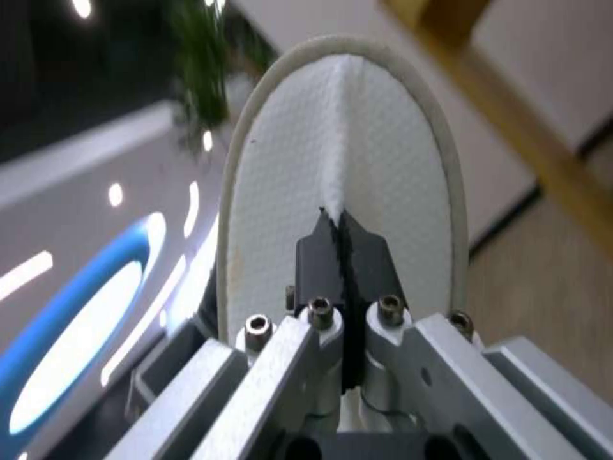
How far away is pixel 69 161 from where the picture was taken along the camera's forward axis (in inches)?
125.22

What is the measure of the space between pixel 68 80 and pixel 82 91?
0.140 m

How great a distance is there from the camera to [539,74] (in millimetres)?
1095

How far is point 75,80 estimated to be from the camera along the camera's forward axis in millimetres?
3429

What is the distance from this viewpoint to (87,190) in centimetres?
348.3

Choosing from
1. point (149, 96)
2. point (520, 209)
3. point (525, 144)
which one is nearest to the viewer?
point (525, 144)

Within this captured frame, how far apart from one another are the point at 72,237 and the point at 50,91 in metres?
1.218

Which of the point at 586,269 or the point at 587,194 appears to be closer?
the point at 587,194

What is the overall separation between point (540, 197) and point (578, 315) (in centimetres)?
55.1

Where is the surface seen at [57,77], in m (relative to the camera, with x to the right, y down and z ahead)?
(-2.696, -1.218, 3.315)

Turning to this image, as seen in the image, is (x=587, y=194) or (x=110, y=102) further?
(x=110, y=102)

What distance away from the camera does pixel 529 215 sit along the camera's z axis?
1.188 m

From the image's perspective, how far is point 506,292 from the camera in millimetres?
1052

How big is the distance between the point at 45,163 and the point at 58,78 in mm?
795

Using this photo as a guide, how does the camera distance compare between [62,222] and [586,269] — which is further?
[62,222]

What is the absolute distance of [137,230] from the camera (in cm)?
437.2

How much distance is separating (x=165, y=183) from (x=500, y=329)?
14.259ft

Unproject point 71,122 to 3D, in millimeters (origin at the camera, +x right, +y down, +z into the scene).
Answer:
(-2525, -844, 3287)

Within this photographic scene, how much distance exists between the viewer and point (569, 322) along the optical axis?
764 millimetres

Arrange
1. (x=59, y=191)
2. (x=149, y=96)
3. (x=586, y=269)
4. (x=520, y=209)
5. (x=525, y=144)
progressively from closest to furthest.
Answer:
(x=525, y=144), (x=586, y=269), (x=520, y=209), (x=59, y=191), (x=149, y=96)

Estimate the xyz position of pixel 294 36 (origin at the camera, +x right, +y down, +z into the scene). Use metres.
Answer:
(-0.062, -0.670, 1.438)

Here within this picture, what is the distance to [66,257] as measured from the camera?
3.599 metres

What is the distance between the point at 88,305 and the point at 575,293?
4969mm
